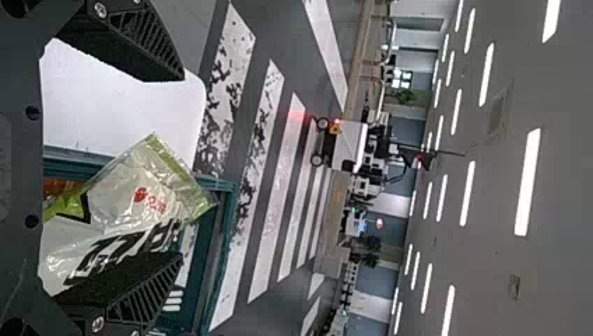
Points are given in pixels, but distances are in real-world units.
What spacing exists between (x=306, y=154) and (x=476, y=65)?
18.244 ft

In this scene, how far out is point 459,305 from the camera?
199.24 inches

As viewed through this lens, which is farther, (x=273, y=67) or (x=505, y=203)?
(x=505, y=203)

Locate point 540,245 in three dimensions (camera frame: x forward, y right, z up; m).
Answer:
(3.026, 2.456, -0.798)

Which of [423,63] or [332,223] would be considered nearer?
[332,223]

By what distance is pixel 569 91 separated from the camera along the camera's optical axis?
3.086 metres

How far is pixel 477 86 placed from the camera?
6.611m

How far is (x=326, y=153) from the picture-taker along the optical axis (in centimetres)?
453.4

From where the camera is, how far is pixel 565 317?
2.479m

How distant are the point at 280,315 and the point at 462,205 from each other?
4.175 meters

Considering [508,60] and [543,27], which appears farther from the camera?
[508,60]

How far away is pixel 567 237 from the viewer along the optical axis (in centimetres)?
264.9

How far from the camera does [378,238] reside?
13137 millimetres

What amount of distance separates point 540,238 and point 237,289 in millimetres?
3056

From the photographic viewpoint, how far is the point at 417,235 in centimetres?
1090.1

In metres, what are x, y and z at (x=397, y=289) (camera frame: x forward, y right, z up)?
(12.891, 4.320, -5.237)

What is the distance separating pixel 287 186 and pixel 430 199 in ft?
24.611
